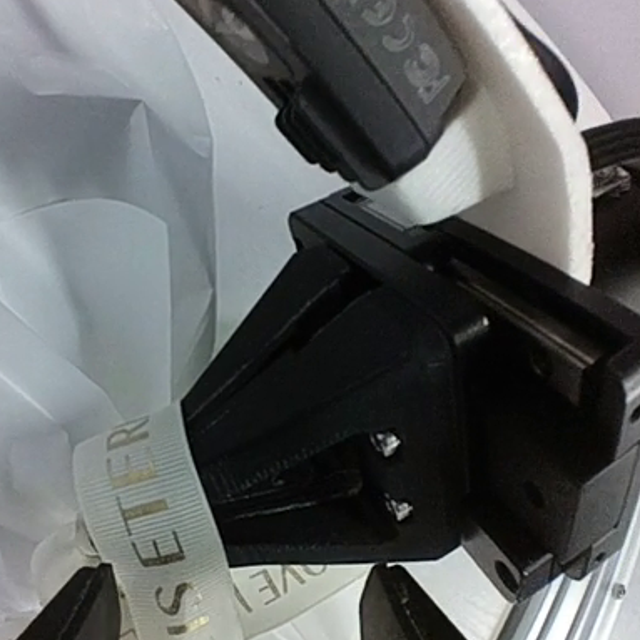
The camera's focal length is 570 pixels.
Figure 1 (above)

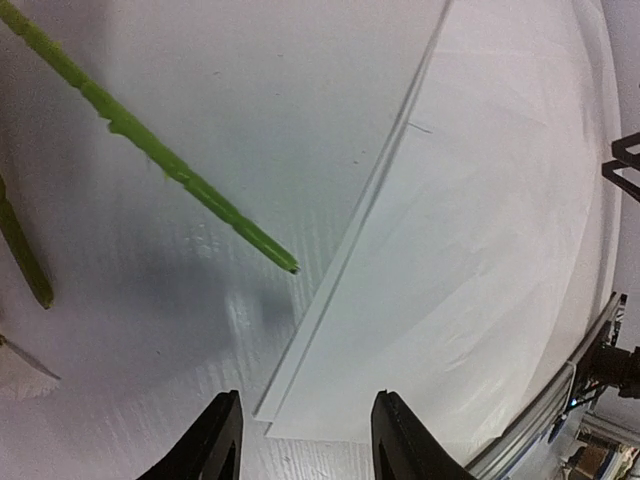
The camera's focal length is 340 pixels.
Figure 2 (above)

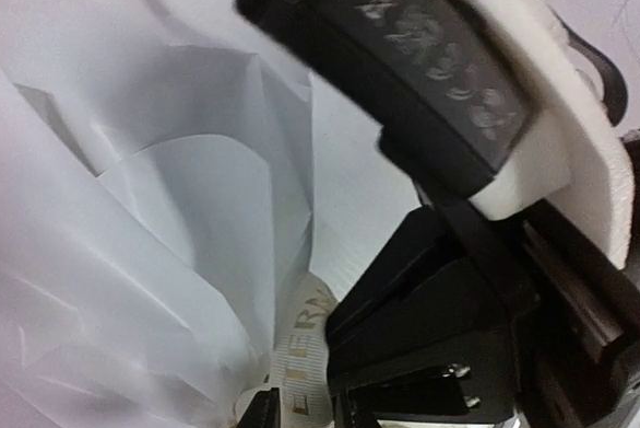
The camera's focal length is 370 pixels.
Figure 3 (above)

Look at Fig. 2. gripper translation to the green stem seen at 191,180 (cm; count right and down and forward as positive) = -3.8, -5.9, 3.6
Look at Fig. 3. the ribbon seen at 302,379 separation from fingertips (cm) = 1.2
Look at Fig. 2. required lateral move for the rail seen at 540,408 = right
